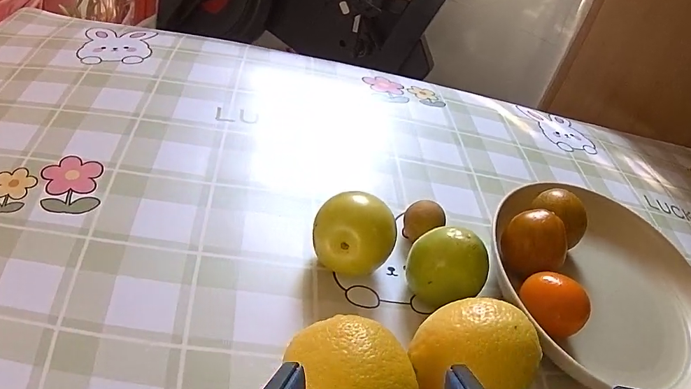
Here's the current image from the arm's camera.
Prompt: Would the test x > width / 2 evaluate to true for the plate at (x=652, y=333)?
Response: yes

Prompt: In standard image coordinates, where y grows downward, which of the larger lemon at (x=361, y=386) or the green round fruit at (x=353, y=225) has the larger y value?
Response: the larger lemon

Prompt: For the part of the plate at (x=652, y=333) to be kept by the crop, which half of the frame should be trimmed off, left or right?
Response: left

